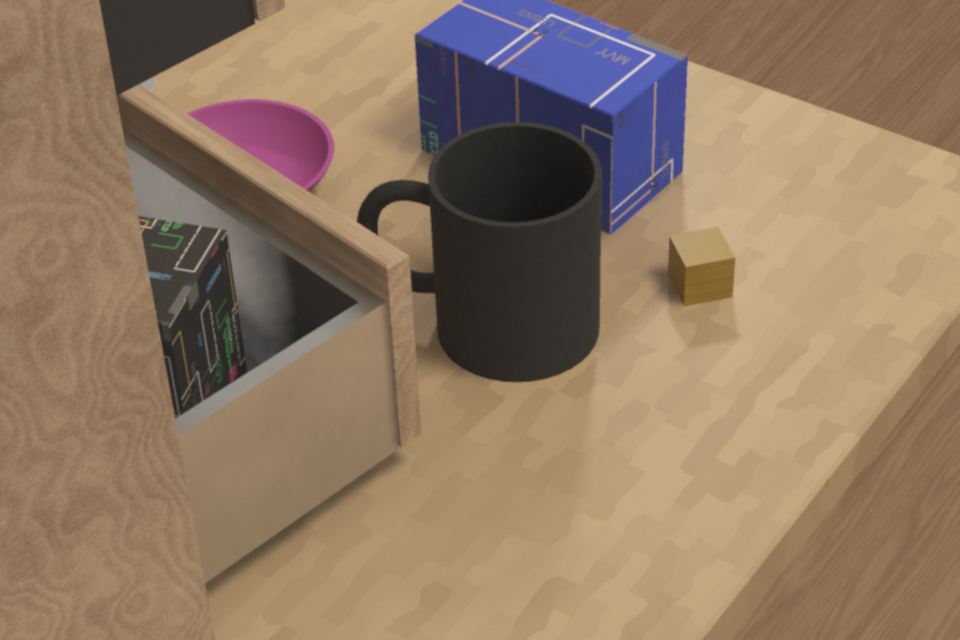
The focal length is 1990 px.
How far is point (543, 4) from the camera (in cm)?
102.5
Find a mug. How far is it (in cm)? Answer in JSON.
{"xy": [509, 271], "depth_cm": 87.5}
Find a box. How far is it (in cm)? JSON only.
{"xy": [558, 89], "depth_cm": 96.7}
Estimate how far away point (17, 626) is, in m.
0.704
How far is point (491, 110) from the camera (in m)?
1.003
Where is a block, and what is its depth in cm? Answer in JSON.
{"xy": [701, 266], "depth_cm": 94.1}
